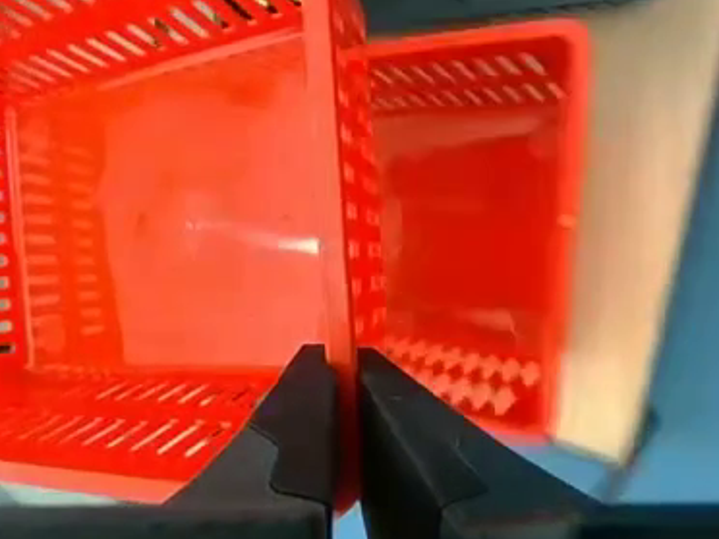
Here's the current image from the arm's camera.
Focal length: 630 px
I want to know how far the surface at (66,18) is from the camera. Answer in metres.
approximately 0.176m
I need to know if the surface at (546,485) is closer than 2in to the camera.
no
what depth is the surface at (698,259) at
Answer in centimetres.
approximately 24.2cm
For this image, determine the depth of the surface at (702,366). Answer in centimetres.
approximately 24.3cm
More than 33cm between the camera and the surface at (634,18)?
no
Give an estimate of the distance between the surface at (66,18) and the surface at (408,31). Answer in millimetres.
approximately 136mm
